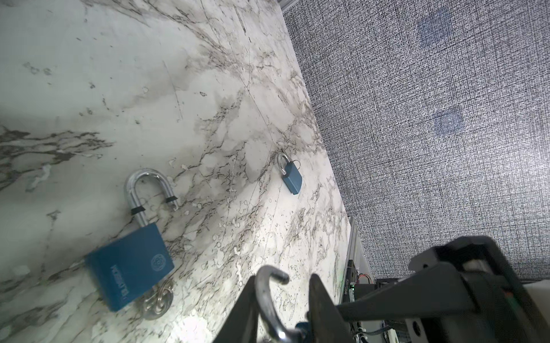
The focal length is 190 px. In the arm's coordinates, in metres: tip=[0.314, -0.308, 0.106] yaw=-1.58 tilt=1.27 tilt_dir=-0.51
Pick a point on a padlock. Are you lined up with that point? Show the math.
Padlock: at (289, 170)
Spot straight below the gripper: (281, 286)
Gap right in the image ≈ 0.155 m
Gap up in the image ≈ 0.170 m
Image right, in the arm's axes = (cos(yaw), sin(yaw)) = (cos(-1.58), sin(-1.58)) = (-0.009, -1.000)
Image up, in the arm's axes = (-sin(yaw), cos(yaw)) = (1.000, -0.009)
Move = gap right × image right + gap up × image up = 0.155 × (-0.009, -1.000) + 0.170 × (1.000, -0.009) = (0.169, -0.157) m
New position = tip + move = (0.314, -0.308) + (0.169, -0.157) = (0.483, -0.465) m
Distance to move = √(0.169² + (-0.157)²) = 0.231 m
Lined up (within 0.02 m)? 0.231 ≥ 0.02, so no
